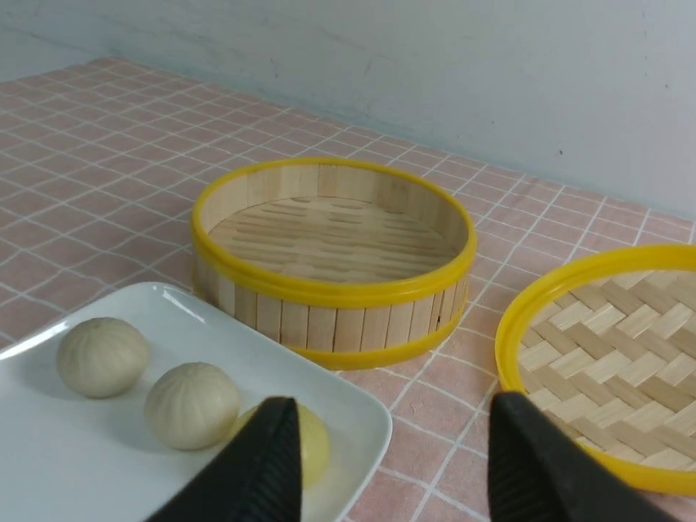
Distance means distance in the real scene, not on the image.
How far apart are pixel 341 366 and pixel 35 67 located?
0.83 meters

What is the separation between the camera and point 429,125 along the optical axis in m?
0.85

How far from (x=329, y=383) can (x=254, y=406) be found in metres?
0.05

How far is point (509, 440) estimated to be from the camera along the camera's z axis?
0.329ft

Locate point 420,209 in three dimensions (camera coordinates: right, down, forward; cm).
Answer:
(6.6, -4.7, 59.6)

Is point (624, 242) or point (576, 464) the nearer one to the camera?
point (576, 464)

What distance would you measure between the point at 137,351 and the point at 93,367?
1.13 inches

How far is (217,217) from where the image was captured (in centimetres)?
55.4

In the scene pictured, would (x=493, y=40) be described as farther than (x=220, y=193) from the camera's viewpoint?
Yes

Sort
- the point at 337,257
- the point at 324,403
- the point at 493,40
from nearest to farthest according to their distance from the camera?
the point at 324,403 → the point at 337,257 → the point at 493,40

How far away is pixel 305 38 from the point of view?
881mm

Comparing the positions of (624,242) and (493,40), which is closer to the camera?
(624,242)

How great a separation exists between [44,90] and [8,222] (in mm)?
424

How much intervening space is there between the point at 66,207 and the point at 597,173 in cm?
57.7

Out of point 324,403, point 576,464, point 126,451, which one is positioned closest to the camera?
point 576,464

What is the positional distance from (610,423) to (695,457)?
2.07 inches

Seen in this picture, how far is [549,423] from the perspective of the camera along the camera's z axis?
3.97 inches

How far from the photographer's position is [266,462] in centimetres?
9.0

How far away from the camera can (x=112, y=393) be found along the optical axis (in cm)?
41.4

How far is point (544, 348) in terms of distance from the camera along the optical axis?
1.592ft

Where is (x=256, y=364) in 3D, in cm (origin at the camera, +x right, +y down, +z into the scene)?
(-6.3, 7.1, 44.9)

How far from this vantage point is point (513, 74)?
0.76 m

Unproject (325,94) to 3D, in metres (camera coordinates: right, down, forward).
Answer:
(-0.030, -0.227, 0.905)
